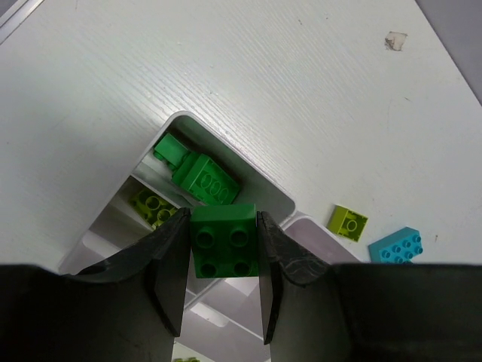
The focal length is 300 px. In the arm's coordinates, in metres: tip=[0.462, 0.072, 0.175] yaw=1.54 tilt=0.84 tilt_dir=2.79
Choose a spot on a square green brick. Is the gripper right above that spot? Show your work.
Square green brick: pixel (223, 230)
Going straight down, the gripper lands at: (224, 217)
Gap right in the image: about -0.005 m
Gap up in the image: about -0.002 m
Image right, in the arm's axes = (cos(yaw), sin(yaw)) = (cos(1.54), sin(1.54)) = (0.031, 1.000)
Image up, in the arm's axes = (-sin(yaw), cos(yaw)) = (-1.000, 0.031)
Move = gap right * image right + gap up * image up = -0.005 * (0.031, 1.000) + (-0.002) * (-1.000, 0.031) = (0.002, -0.005) m
Target = tip + move = (0.462, 0.072) + (0.002, -0.005) = (0.464, 0.067) m
Distance to move = sqrt(0.002^2 + (-0.005)^2) = 0.005 m
Lined up (within 0.02 m)? 0.005 < 0.02, so yes
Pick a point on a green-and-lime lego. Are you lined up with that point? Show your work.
Green-and-lime lego: pixel (149, 205)
Going straight down, the gripper lands at: (224, 217)
Gap right in the image: about -0.032 m
Gap up in the image: about -0.015 m (measured in the arm's xy plane; from this camera angle, the point appears above the landing spot)
Image right, in the arm's axes = (cos(yaw), sin(yaw)) = (cos(1.54), sin(1.54)) = (0.031, 1.000)
Image up, in the arm's axes = (-sin(yaw), cos(yaw)) = (-1.000, 0.031)
Move = gap right * image right + gap up * image up = -0.032 * (0.031, 1.000) + (-0.015) * (-1.000, 0.031) = (0.014, -0.032) m
Target = tip + move = (0.462, 0.072) + (0.014, -0.032) = (0.476, 0.040) m
Distance to move = sqrt(0.014^2 + (-0.032)^2) = 0.035 m
Lined up (within 0.02 m)? 0.035 >= 0.02, so no
